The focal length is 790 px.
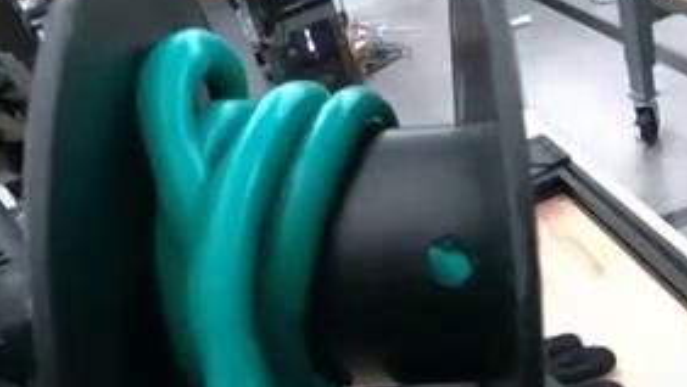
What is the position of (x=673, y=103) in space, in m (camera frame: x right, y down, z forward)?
(1.054, -0.285, 2.465)

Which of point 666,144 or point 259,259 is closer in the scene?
point 259,259

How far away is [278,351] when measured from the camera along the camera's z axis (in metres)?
0.09

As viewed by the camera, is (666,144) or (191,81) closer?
(191,81)

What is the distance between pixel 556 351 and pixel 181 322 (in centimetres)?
45.1

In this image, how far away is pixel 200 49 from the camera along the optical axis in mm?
102

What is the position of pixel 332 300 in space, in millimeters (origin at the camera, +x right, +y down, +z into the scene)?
(-1, 13, 94)

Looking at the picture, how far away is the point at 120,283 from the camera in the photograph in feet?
0.30

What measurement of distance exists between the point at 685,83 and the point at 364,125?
2.72m

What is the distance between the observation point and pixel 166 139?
3.79 inches

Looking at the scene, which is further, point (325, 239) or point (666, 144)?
point (666, 144)

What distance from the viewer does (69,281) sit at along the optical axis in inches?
3.27

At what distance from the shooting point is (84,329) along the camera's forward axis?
84 millimetres

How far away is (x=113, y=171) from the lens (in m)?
0.09

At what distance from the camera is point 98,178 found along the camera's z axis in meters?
0.09

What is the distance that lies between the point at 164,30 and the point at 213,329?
0.04 meters

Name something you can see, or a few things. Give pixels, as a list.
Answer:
- spool (488, 312)

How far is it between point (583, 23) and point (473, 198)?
347.4 centimetres
